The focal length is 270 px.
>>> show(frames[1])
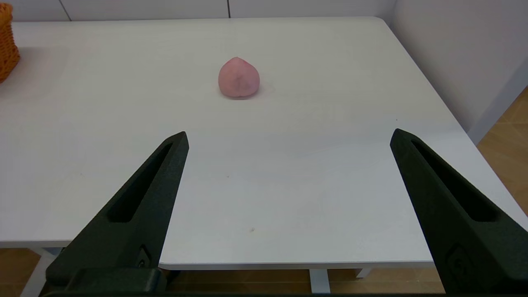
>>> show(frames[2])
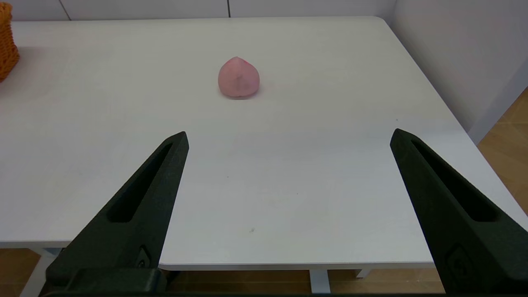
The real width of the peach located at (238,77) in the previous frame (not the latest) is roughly 6.3 cm.
